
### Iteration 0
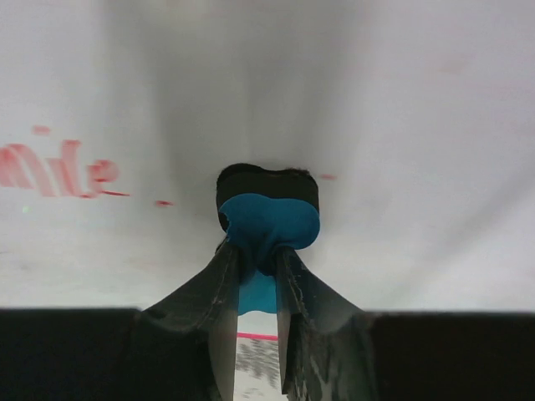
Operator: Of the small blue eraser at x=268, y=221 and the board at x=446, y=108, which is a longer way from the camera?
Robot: the small blue eraser

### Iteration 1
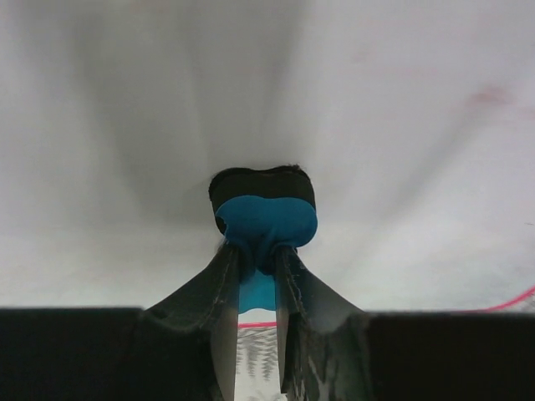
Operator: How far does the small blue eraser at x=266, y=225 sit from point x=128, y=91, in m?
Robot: 0.062 meters
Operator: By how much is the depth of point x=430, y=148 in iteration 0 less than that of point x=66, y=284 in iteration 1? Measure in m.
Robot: 0.072 meters

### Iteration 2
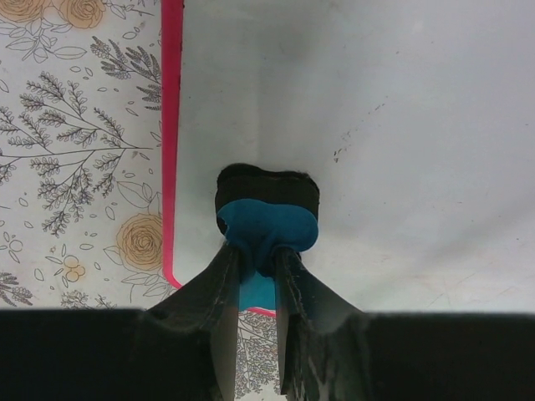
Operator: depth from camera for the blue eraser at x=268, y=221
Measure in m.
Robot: 0.129 meters

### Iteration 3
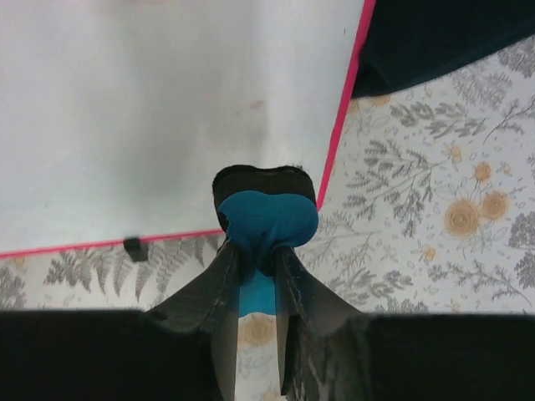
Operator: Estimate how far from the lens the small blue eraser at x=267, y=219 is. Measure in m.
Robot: 0.127 meters
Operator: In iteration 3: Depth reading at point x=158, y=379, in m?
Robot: 0.039 meters
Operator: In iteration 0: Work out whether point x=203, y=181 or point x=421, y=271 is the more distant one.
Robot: point x=421, y=271
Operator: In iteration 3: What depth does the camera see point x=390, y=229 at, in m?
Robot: 0.373 meters
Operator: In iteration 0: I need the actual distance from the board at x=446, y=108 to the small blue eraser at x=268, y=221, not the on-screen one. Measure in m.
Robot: 0.065 meters
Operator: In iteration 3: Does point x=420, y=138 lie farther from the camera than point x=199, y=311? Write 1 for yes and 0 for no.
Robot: 1
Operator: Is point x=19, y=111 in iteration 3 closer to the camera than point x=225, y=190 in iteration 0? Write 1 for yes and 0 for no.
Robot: 0
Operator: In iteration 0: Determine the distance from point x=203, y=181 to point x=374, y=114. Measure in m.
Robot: 0.065 meters
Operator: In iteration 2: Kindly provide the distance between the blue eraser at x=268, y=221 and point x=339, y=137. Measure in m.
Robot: 0.038 meters
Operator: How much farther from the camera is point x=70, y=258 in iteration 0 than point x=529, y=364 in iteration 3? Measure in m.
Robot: 0.161 meters
